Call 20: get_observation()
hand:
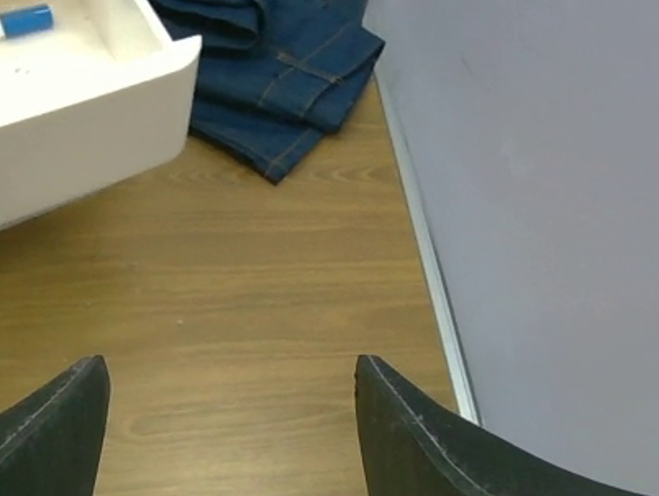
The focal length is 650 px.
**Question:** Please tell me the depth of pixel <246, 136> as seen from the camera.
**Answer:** roughly 56.8 cm

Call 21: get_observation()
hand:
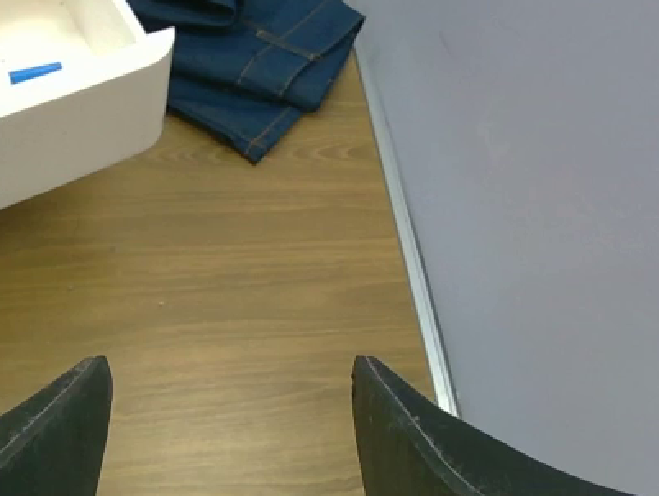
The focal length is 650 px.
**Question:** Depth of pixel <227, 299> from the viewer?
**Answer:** roughly 50.3 cm

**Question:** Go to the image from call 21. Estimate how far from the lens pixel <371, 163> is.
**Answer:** roughly 60.7 cm

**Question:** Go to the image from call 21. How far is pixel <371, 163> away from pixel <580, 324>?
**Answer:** roughly 24.0 cm

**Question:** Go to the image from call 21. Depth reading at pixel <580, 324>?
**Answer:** roughly 45.3 cm

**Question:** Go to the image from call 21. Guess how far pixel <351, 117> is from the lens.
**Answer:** roughly 62.6 cm

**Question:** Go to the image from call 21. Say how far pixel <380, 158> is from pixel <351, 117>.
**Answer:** roughly 5.0 cm

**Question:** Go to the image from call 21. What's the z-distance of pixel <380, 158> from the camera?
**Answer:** roughly 61.5 cm

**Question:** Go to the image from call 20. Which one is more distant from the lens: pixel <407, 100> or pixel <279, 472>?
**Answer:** pixel <407, 100>

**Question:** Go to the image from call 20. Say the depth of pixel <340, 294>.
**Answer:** roughly 52.9 cm

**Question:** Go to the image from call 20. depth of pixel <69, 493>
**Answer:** roughly 10.9 cm

